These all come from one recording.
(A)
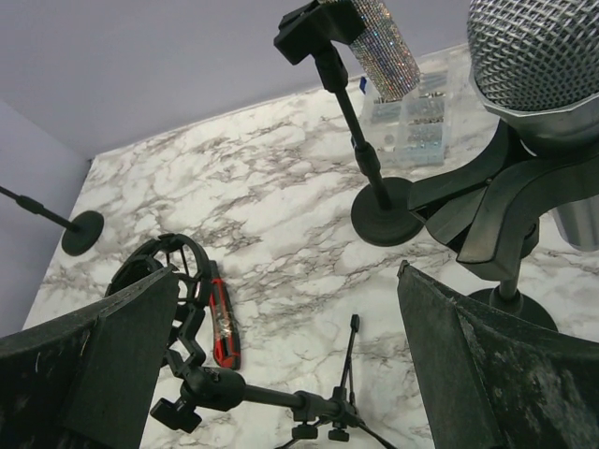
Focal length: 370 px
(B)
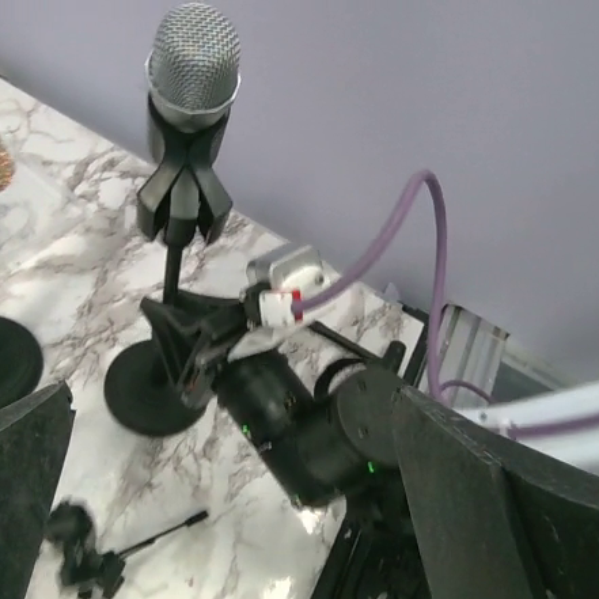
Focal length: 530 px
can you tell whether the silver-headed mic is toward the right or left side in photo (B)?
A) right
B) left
B
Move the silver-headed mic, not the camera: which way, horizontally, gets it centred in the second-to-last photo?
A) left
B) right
A
